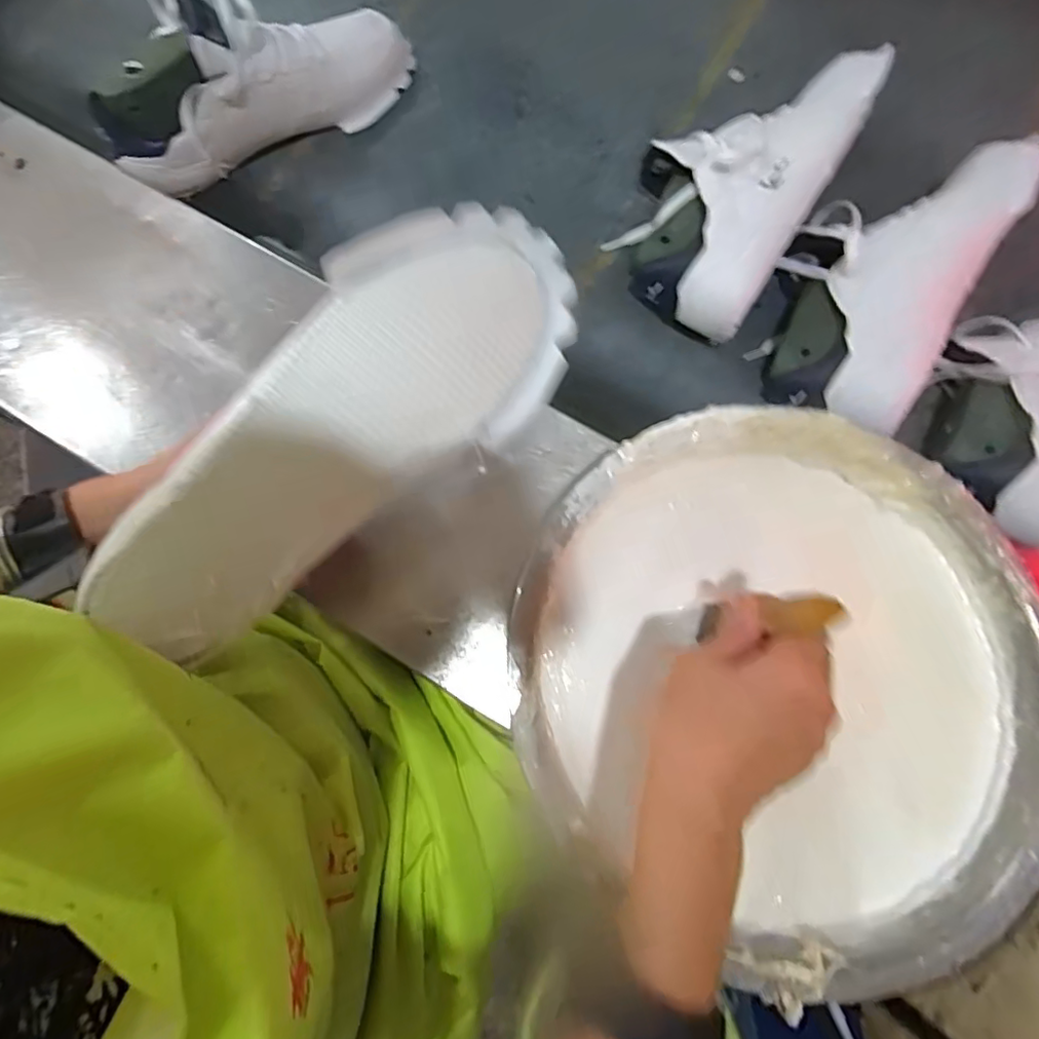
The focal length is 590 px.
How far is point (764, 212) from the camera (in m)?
0.481
